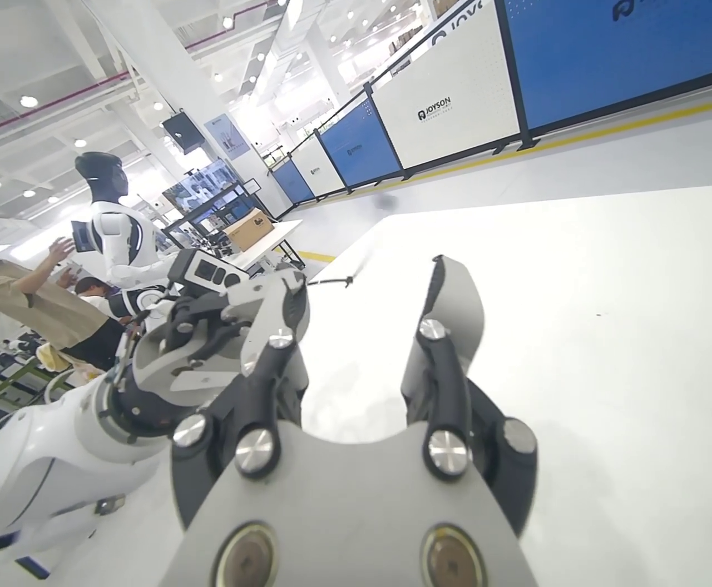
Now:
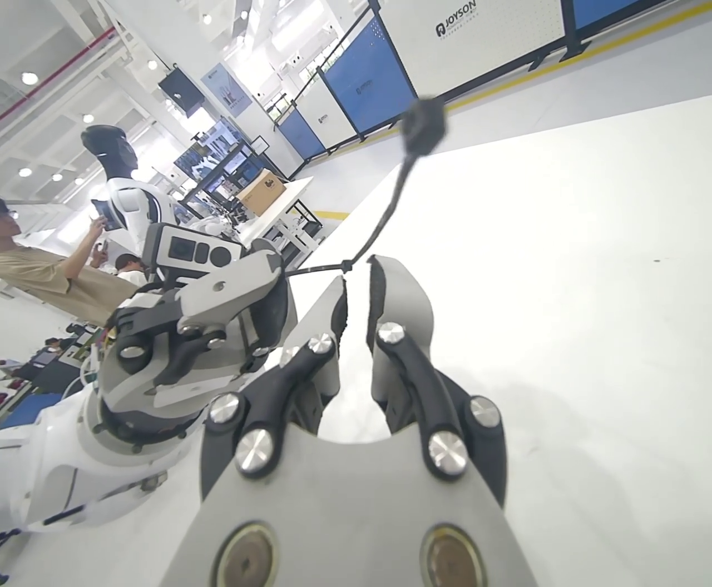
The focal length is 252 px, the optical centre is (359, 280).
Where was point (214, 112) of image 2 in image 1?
[212, 153]
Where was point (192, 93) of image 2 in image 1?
[193, 134]
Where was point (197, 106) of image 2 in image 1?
[195, 146]
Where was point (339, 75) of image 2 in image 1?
[332, 137]
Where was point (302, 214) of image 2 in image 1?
[286, 253]
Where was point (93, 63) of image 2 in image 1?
[99, 97]
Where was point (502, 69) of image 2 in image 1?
[471, 151]
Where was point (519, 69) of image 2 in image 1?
[485, 152]
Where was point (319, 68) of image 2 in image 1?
[316, 129]
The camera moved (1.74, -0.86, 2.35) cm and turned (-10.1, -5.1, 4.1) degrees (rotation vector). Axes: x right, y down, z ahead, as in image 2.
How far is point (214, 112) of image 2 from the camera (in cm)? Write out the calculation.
Same point in image 1: (212, 153)
Lens distortion: small
With the camera's turn undone = (212, 153) rotated by (10.1, 5.1, -4.1) degrees = (216, 111)
Shift in x = 216 - 214 = 2 px, too small to triangulate
Depth by eye: about 439.0 cm
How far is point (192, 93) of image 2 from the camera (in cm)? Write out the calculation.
Same point in image 1: (193, 134)
Lens distortion: small
With the camera's turn undone = (193, 134) rotated by (10.1, 5.1, -4.1) degrees = (194, 92)
Shift in x = 194 - 192 = 2 px, too small to triangulate
Depth by eye: about 411.0 cm
